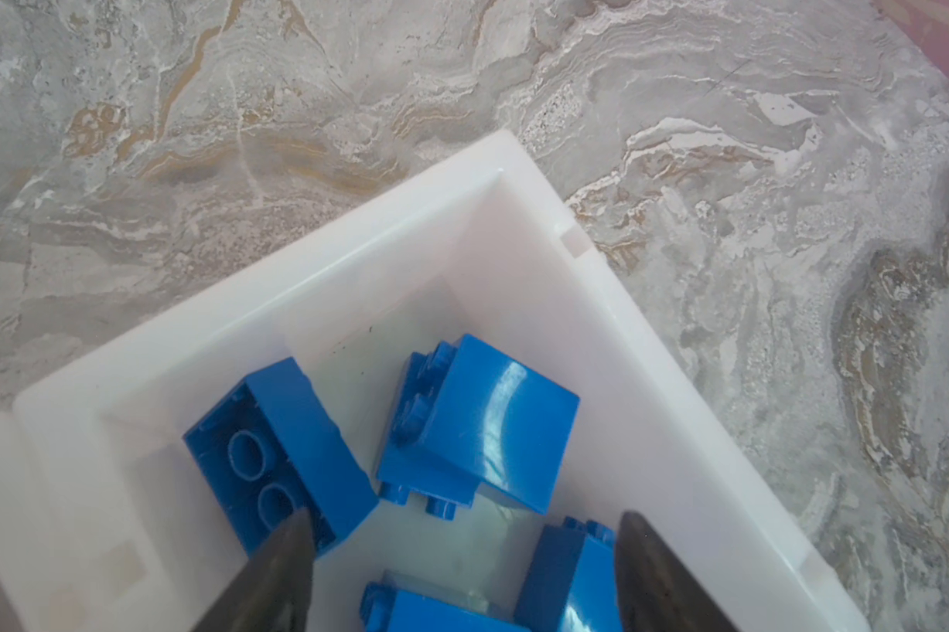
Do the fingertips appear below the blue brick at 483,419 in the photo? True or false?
true

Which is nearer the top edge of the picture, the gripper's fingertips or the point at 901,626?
the gripper's fingertips

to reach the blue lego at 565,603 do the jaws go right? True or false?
true

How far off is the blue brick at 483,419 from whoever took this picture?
roughly 14.2 cm

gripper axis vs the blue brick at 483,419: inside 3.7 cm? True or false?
true

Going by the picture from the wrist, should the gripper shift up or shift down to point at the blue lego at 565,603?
down

